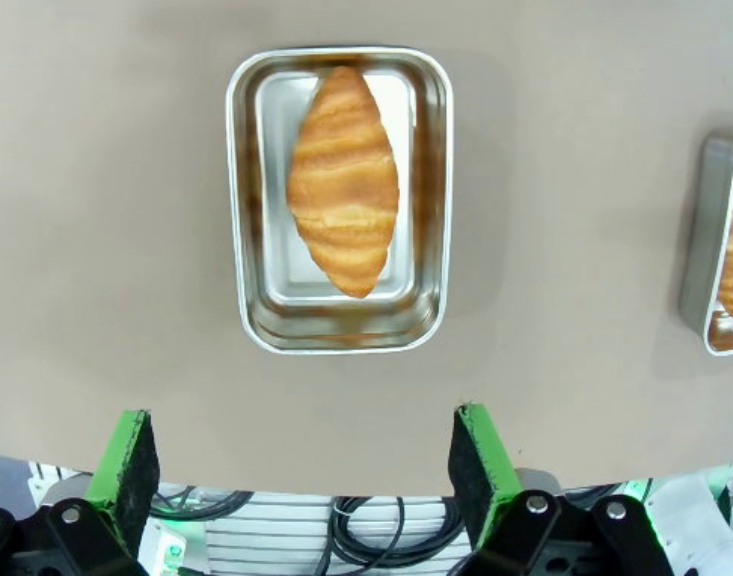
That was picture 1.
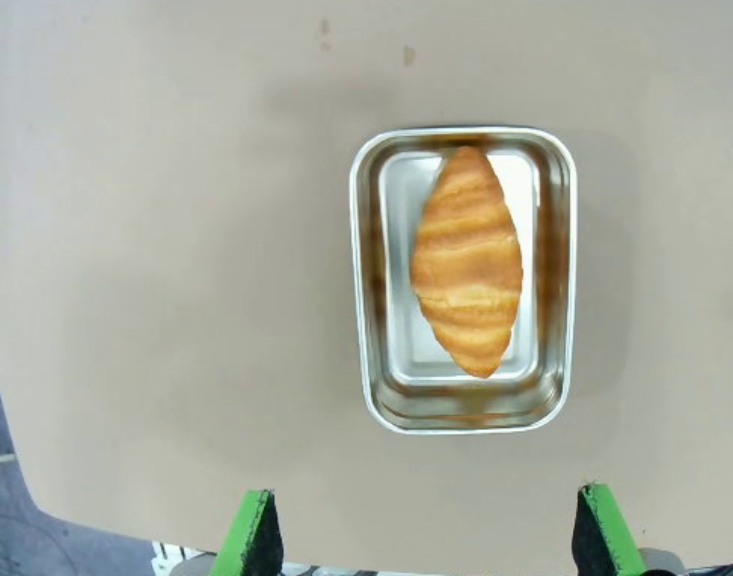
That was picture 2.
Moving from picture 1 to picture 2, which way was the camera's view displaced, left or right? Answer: left
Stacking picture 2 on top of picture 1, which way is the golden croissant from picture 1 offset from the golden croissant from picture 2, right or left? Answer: left
